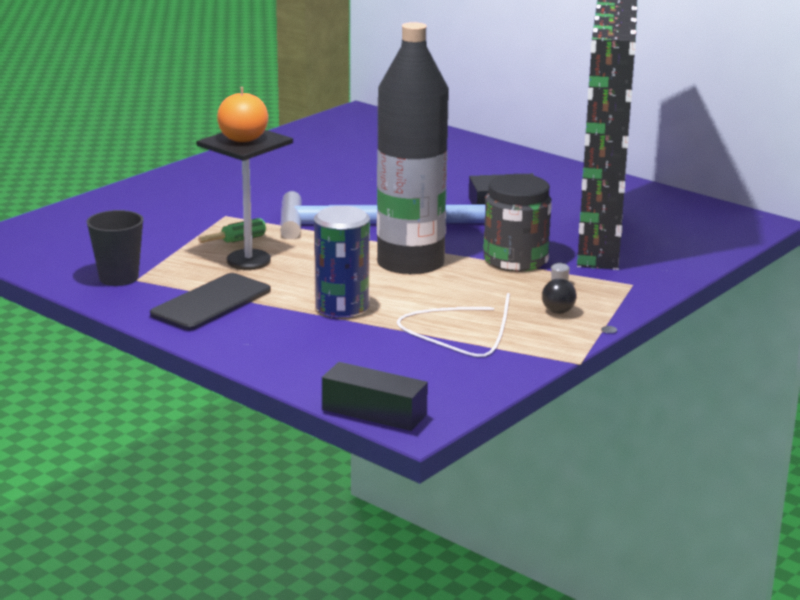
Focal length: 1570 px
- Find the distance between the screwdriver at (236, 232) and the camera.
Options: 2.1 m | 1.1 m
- 2.1 m
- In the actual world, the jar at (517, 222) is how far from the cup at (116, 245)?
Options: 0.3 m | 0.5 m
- 0.5 m
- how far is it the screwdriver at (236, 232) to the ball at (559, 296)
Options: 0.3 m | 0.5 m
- 0.5 m
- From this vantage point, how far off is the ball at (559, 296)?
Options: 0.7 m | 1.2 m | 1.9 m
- 1.9 m
